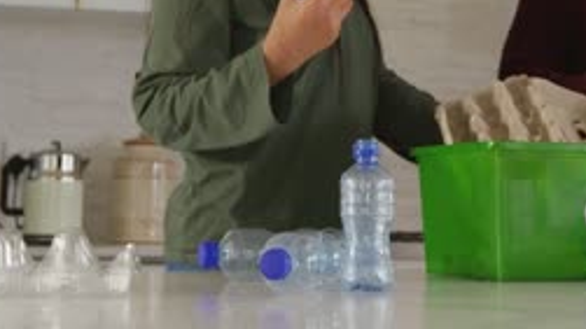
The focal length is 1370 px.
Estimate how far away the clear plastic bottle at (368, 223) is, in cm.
128.3
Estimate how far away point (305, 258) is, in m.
1.22
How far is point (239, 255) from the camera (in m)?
1.39
